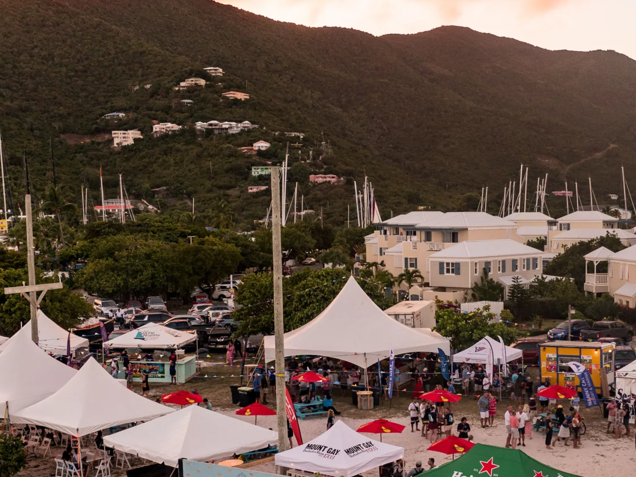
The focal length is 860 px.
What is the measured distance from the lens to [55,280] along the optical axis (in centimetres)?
4573

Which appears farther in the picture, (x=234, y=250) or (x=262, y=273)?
(x=234, y=250)

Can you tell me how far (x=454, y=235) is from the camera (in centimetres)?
6937

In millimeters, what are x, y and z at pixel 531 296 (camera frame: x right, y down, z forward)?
(14040, 3737, 55119)

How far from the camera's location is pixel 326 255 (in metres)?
78.0

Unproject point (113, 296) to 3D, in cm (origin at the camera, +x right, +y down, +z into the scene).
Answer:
(-1420, 426, 6318)

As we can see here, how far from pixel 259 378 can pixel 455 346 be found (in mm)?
7775

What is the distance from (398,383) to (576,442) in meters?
9.47

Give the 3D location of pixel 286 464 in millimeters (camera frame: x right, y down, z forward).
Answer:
(-633, 4564, 17215)

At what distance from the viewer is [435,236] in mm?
69644

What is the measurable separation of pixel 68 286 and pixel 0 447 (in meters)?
35.5

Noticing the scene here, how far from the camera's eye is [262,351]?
3437 cm

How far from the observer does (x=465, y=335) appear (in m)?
33.0

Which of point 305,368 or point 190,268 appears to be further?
point 190,268

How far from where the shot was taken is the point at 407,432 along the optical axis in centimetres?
2538

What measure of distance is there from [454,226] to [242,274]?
18.9m

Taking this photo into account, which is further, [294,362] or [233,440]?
[294,362]

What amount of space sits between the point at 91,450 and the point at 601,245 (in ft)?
176

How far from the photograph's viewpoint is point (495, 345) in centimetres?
2982

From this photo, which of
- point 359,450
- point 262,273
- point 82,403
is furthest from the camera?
point 262,273

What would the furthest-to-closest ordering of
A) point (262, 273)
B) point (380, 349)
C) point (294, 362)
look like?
point (262, 273) > point (294, 362) > point (380, 349)

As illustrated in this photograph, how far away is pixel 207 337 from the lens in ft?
145

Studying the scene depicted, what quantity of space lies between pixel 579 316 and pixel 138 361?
27.5m
